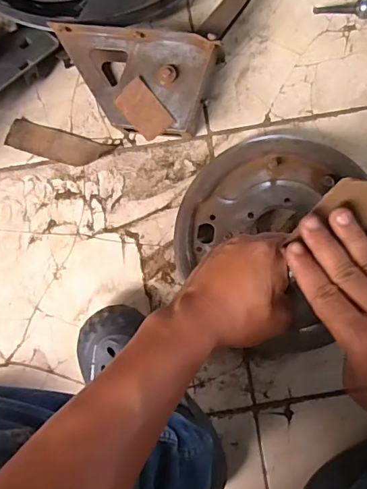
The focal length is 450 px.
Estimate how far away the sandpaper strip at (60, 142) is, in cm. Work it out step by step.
Endpoints: (10, 126), (108, 154)
Real size: about 16.2 cm
Size in pixels = sqrt((108 - 10)^2 + (154 - 126)^2) = 102 px
Distance = focal length * real size / size in pixels = 450 * 16.2 / 102 = 71.5 cm
